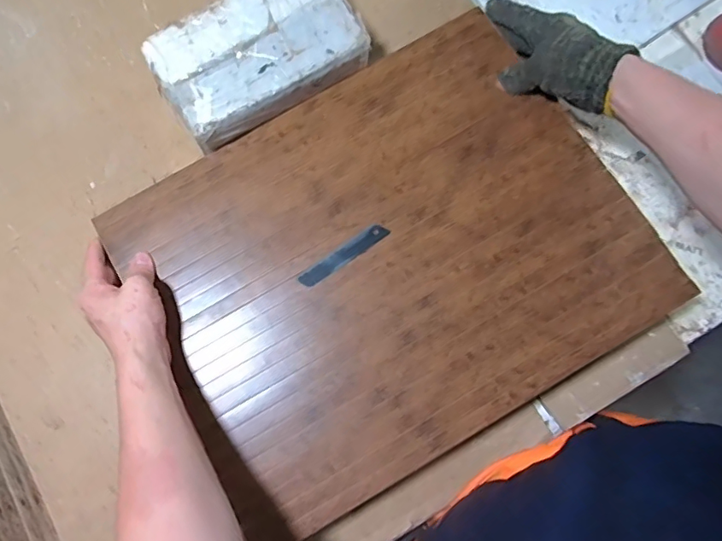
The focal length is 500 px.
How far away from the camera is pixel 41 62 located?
550 mm

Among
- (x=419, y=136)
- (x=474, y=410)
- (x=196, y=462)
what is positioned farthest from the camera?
(x=419, y=136)

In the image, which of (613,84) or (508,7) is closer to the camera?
(613,84)

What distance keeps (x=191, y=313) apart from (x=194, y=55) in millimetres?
252

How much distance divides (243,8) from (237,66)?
0.062m

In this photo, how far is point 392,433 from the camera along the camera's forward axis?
44.3 centimetres

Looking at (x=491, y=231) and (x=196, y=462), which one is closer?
(x=196, y=462)

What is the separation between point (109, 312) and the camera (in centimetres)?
40.5

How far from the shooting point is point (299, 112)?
19.84 inches

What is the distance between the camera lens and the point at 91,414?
48.8cm

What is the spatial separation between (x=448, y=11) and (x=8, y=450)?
2.225 feet

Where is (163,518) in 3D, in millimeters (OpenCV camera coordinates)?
(-125, 156, 304)

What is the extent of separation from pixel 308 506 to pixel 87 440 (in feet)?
0.788

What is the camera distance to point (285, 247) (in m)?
0.476

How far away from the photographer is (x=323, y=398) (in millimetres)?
447

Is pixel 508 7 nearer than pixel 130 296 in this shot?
No

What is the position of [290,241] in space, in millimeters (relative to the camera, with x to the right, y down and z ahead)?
(-70, -29, 478)

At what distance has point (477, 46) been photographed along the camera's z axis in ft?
1.730

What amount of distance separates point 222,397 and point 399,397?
0.529 ft

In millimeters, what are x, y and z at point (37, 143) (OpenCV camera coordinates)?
(-378, -148, 538)

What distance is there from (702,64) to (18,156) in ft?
2.651

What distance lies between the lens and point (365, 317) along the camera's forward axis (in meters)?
0.468

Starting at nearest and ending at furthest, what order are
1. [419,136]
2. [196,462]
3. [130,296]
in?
[196,462], [130,296], [419,136]
